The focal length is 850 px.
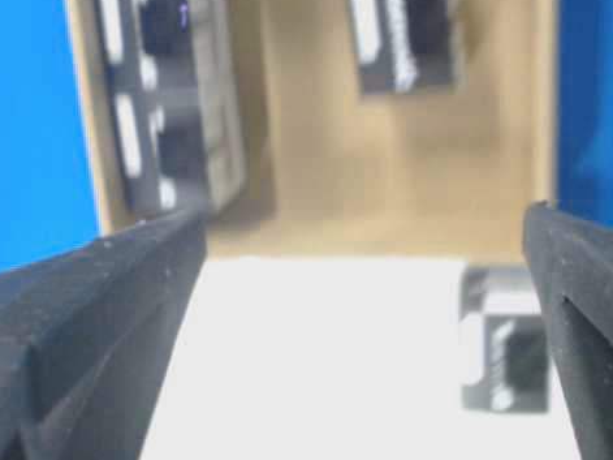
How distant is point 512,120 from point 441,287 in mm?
102

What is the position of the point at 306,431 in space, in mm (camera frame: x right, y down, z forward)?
(0, 124, 524)

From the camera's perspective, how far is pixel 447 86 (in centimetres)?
38.6

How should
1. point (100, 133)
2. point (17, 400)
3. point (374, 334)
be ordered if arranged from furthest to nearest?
point (374, 334) > point (100, 133) > point (17, 400)

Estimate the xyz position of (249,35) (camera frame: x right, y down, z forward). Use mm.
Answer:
(-31, -104, 454)

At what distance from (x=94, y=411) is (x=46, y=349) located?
3.2cm

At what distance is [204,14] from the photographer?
41.6 cm

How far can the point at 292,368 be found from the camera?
51.2 cm

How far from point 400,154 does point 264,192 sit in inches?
3.17

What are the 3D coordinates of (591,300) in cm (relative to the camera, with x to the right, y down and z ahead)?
(4.0, 1.0, 11.8)

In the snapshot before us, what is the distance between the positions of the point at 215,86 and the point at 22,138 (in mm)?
141

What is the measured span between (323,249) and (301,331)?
9.3cm

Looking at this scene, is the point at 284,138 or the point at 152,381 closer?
the point at 152,381

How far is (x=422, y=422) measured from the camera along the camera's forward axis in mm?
506

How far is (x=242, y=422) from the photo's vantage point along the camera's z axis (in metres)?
0.532

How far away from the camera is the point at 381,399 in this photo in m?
0.507

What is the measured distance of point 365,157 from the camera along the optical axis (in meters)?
0.461

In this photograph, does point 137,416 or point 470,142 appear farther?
point 470,142

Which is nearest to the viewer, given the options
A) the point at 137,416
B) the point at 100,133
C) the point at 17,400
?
the point at 17,400

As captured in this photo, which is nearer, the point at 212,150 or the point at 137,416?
the point at 137,416

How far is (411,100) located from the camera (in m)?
0.445

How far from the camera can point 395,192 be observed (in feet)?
1.521

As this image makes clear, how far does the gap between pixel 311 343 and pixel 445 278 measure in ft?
0.297
